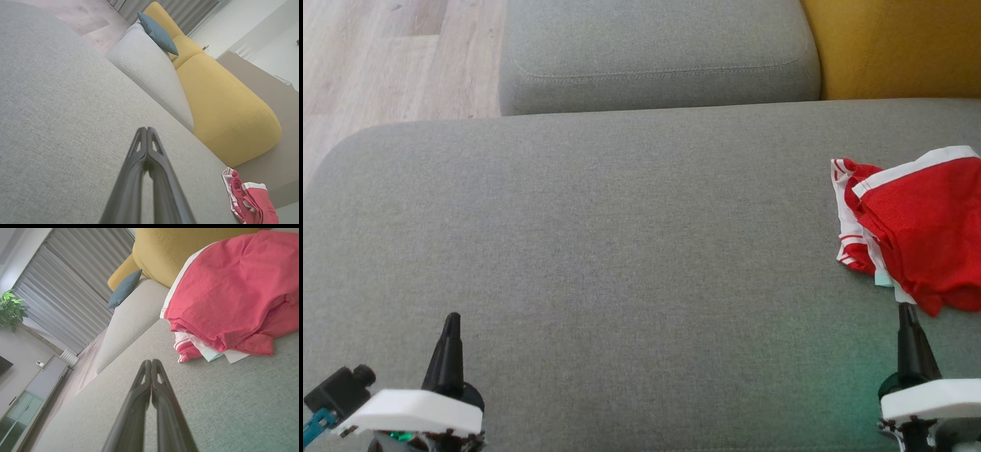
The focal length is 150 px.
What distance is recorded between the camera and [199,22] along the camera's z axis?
3.324 m

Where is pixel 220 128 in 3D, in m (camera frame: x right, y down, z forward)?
(0.358, 0.083, 0.770)

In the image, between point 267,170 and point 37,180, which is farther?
point 267,170

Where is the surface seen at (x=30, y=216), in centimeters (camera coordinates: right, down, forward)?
(-10.5, 9.3, 12.2)

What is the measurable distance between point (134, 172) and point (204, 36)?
3031 millimetres

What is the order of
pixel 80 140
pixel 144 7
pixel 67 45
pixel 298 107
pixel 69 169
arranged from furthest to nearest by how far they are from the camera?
pixel 144 7 → pixel 298 107 → pixel 67 45 → pixel 80 140 → pixel 69 169

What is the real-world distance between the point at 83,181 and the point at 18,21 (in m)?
0.301

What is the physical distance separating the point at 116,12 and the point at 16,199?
3.638 m

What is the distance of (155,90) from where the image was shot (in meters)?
0.682

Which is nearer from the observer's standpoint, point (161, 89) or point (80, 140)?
point (80, 140)

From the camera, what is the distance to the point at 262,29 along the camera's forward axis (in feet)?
5.585

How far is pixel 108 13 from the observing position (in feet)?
8.328

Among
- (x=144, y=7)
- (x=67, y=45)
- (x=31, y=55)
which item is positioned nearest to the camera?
(x=31, y=55)

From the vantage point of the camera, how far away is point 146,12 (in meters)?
2.612

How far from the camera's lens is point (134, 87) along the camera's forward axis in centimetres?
43.6

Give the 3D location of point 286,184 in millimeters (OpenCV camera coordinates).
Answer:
(645, 342, 683)

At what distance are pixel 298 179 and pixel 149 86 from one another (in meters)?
0.796

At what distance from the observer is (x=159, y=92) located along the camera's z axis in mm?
697

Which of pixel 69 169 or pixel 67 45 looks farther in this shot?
pixel 67 45

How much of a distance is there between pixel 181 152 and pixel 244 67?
1.412 metres

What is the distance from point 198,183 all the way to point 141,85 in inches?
17.36

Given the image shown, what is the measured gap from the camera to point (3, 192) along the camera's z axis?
117 mm

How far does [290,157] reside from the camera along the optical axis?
73.4 centimetres
